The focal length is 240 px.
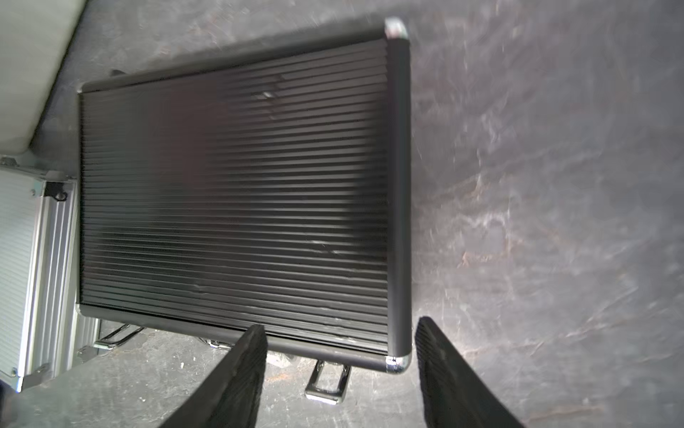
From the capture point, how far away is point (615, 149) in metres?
0.168

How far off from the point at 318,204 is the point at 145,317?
0.172 metres

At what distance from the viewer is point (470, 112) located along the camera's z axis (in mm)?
193

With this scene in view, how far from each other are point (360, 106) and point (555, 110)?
151 millimetres

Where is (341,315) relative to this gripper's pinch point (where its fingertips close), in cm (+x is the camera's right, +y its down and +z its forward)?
(0.2, 1.3, 5.6)

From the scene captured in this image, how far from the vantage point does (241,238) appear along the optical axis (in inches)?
6.79

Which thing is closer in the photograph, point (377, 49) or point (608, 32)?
point (377, 49)

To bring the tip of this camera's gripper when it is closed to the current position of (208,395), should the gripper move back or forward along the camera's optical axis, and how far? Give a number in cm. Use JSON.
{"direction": "back", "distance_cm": 3.0}

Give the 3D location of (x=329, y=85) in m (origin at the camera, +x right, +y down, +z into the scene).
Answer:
(-0.005, -0.075, 0.157)

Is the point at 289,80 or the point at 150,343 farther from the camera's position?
the point at 150,343

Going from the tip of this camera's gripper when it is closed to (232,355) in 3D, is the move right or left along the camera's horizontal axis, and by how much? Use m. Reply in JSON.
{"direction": "left", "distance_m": 0.035}

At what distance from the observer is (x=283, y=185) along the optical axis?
0.164 m

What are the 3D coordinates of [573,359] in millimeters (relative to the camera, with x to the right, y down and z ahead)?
(171, 103, 173)

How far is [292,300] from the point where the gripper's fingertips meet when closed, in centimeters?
7.3

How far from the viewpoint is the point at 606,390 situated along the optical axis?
0.551 feet

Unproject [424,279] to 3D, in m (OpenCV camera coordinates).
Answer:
(0.073, 0.056, 0.200)

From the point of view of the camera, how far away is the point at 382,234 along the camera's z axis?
145mm

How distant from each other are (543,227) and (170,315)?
0.294m

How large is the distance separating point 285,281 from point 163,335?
0.716 ft

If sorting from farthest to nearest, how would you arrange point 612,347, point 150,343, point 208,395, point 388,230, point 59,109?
point 59,109, point 150,343, point 612,347, point 388,230, point 208,395

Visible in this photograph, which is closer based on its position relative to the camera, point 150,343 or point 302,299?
point 302,299

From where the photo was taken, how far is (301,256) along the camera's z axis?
0.159 meters

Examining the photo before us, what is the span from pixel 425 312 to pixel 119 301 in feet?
0.856

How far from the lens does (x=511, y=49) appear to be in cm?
18.5

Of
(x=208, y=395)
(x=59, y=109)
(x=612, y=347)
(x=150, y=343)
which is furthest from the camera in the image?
(x=59, y=109)

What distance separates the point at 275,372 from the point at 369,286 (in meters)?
0.161

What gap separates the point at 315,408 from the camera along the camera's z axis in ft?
0.735
